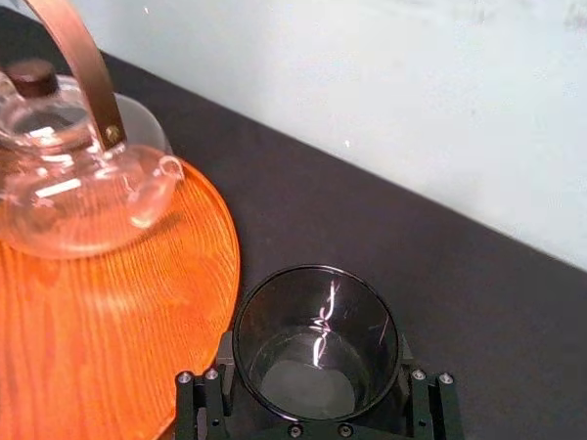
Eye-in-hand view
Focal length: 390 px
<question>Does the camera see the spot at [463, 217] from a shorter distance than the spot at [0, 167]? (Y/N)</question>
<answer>N.</answer>
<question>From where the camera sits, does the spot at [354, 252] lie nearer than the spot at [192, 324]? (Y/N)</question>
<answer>N.</answer>
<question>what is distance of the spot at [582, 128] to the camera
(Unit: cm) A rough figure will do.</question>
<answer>About 26 centimeters.</answer>
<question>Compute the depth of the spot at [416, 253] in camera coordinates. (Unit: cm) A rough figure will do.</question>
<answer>About 31 centimeters.</answer>
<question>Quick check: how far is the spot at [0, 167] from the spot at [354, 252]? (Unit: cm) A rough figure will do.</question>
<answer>About 25 centimeters.</answer>
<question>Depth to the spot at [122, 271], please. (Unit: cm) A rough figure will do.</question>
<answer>About 29 centimeters.</answer>
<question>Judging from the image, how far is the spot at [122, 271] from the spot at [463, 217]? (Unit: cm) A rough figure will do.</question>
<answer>About 29 centimeters.</answer>
